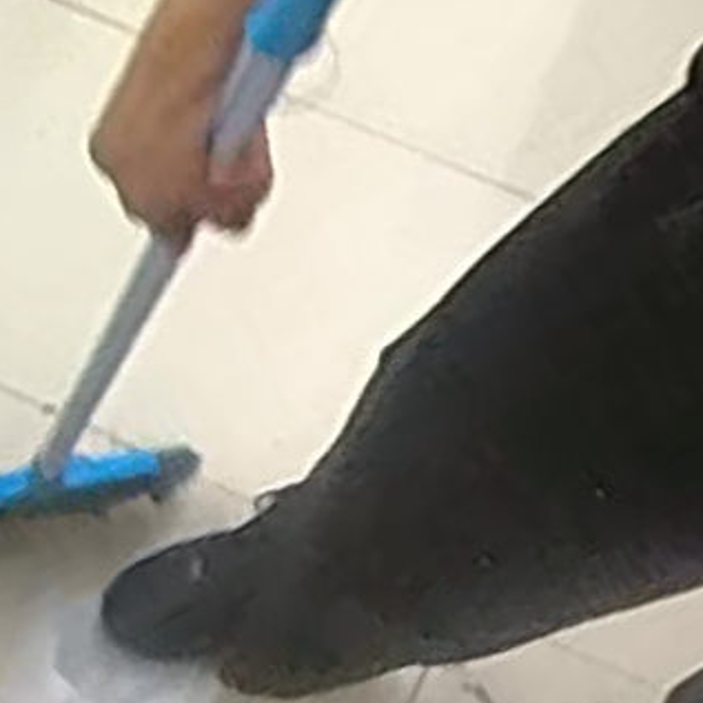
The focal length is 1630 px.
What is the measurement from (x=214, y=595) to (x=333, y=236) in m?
0.305

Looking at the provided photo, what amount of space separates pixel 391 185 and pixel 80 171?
37.9cm

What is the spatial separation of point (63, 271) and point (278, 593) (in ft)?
1.500

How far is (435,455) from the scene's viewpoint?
0.847m

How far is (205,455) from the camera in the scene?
4.547 ft

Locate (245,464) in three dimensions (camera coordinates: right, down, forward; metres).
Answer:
(-0.092, 0.098, 1.410)

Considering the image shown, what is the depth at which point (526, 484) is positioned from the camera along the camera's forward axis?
84.3 centimetres

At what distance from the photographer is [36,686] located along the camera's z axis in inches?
50.22

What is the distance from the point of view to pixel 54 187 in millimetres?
1557

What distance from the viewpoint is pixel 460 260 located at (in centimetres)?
138.1

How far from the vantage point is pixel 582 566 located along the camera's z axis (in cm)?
86.0

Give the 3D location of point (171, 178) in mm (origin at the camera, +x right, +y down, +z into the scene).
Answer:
(-69, -66, 627)

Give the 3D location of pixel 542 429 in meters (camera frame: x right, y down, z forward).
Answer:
(0.095, 0.039, 0.823)

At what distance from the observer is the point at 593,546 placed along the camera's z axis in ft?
2.786

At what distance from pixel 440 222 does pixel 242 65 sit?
0.798 metres

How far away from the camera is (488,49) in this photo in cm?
128.5

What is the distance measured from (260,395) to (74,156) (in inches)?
13.35
